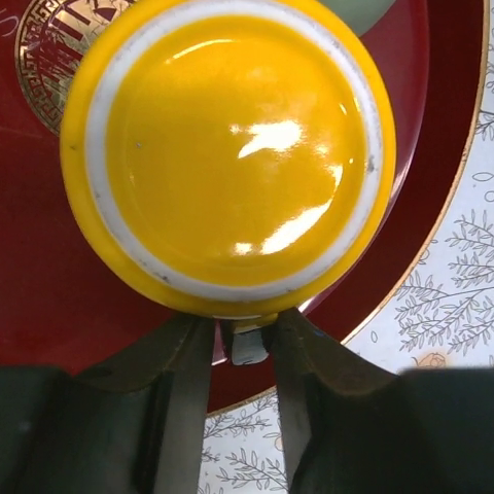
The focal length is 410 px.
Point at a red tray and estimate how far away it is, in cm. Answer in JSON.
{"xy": [19, 292], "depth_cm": 17.4}
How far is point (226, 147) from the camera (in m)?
0.10
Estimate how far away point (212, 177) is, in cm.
10.5
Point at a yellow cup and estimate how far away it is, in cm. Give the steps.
Location: (228, 131)
Opposite edges: (62, 159), (394, 159)
Size in the image = 394 - 62 = 332 px
Physical size ≈ 8.9 cm
Distance = focal length * physical size / size in the image = 410 * 8.9 / 332 = 11.0 cm
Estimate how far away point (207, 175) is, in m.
0.10
